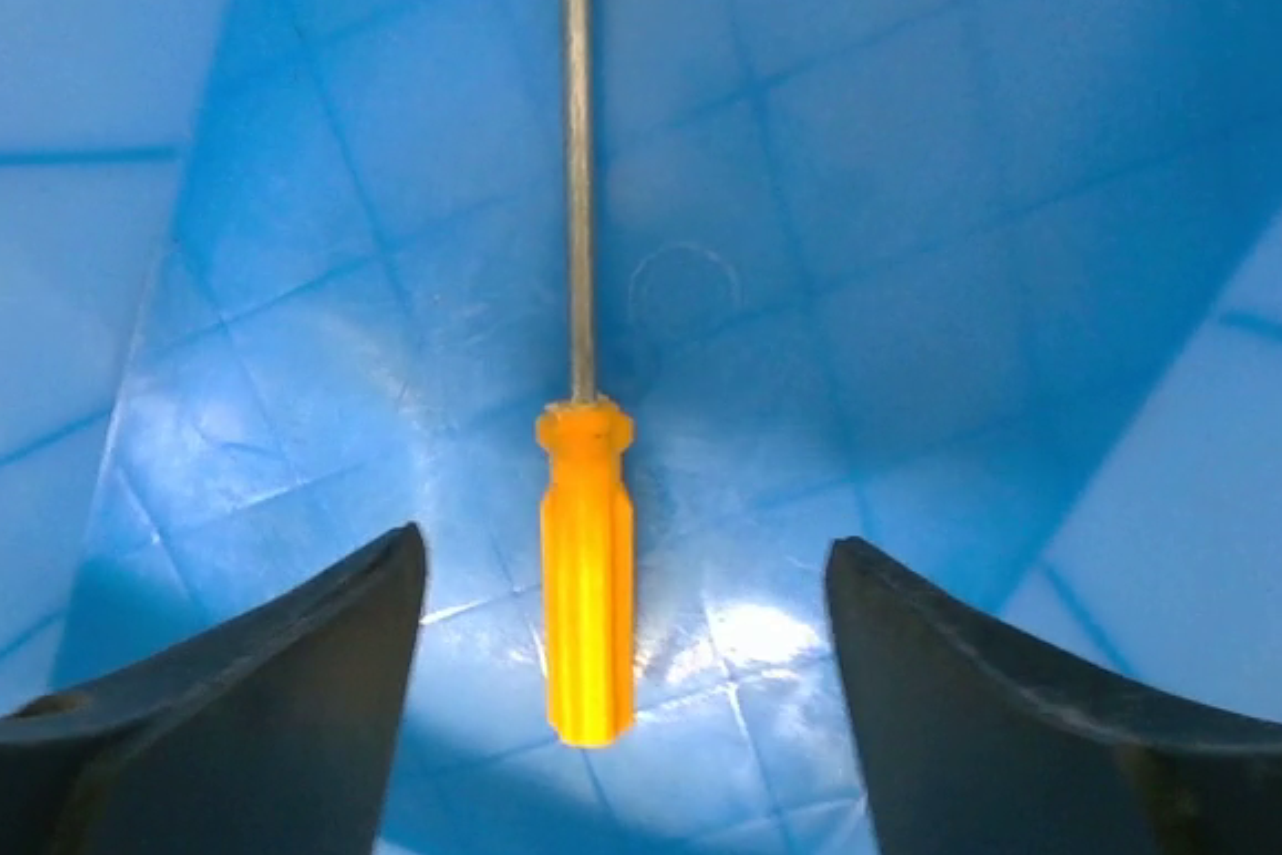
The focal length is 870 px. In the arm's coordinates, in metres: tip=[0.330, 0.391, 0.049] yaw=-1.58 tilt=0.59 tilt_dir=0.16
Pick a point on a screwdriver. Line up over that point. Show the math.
Screwdriver: at (587, 435)
Going straight down, the gripper lands at: (632, 527)
Offset right in the image ≈ -0.008 m
Offset up in the image ≈ 0.018 m
Image right, in the arm's axes = (cos(yaw), sin(yaw)) = (cos(-1.58), sin(-1.58)) = (-0.009, -1.000)
Image up, in the arm's axes = (-sin(yaw), cos(yaw)) = (1.000, -0.009)
Move = offset right × image right + offset up × image up = -0.008 × (-0.009, -1.000) + 0.018 × (1.000, -0.009) = (0.018, 0.008) m
Target = tip + move = (0.330, 0.391) + (0.018, 0.008) = (0.348, 0.399) m
Length of the move = √(0.018² + 0.008²) = 0.01970 m
Lined up before moving (within 0.02 m)? 0.01970 < 0.02, so yes
